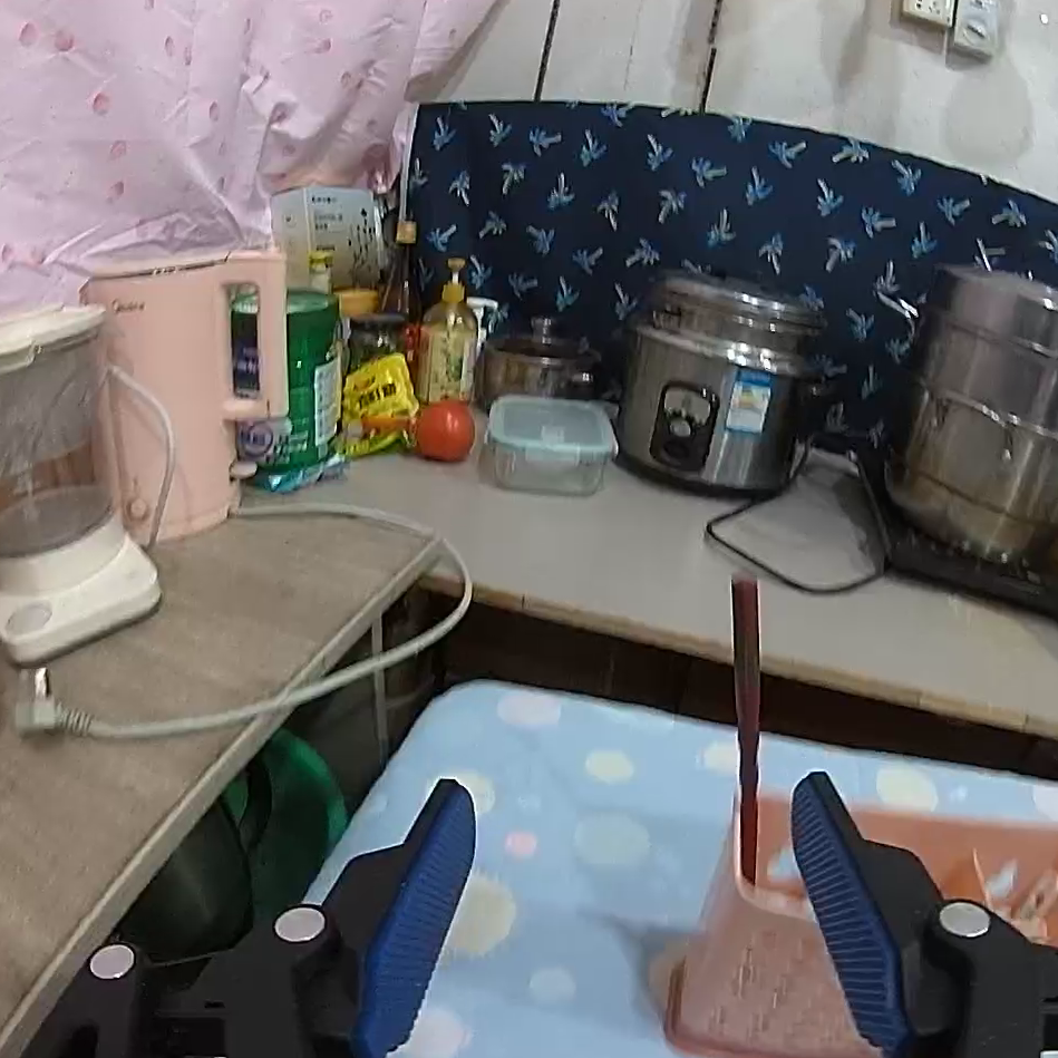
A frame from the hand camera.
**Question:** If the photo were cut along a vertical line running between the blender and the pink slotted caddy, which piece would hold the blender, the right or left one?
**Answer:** left

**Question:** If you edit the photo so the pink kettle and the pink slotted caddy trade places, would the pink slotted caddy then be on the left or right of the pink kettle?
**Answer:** left

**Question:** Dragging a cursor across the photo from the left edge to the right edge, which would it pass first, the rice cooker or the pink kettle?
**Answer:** the pink kettle

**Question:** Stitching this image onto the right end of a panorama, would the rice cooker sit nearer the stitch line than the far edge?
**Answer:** no

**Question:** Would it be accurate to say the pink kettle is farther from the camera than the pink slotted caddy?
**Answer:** yes

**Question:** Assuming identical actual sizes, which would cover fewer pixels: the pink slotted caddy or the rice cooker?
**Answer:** the rice cooker

